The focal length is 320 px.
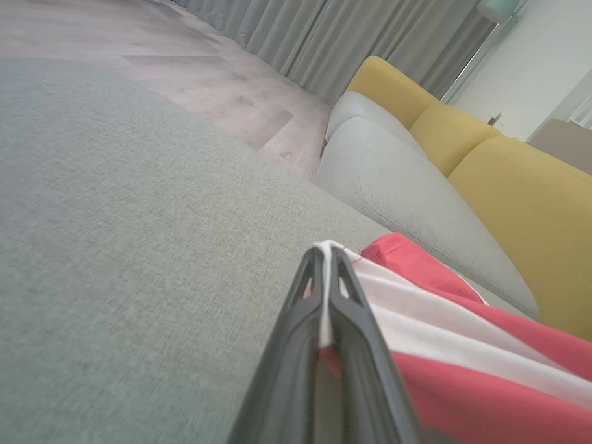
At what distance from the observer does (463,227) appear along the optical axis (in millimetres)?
755

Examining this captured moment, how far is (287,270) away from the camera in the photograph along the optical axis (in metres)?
0.243

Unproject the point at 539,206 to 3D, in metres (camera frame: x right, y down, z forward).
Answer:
(0.772, -0.052, 0.932)

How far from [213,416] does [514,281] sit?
79.2cm

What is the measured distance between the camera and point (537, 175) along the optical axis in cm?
102.4

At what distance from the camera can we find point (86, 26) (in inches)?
59.81

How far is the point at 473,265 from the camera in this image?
2.130 feet

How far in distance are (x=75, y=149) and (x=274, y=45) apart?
355.8 cm

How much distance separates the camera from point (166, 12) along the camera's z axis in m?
2.670

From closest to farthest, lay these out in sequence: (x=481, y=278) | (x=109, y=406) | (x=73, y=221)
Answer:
(x=109, y=406) → (x=73, y=221) → (x=481, y=278)

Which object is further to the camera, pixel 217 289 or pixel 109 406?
pixel 217 289

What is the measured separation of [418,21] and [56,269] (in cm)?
376.3

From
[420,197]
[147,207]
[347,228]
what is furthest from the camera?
[420,197]

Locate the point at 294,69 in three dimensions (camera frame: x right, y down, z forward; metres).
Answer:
(-0.012, -1.612, 3.409)

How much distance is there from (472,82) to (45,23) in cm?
306.1

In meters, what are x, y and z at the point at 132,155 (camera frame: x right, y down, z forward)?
(-0.131, -0.053, 0.265)

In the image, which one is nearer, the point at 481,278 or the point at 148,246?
the point at 148,246

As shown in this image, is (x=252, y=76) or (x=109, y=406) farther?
(x=252, y=76)

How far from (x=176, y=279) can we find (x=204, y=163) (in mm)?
152

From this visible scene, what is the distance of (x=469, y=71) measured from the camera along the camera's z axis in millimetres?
2999

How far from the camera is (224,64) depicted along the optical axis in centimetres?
236.0

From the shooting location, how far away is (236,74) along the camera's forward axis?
2314 millimetres

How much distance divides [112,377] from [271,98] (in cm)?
239.2
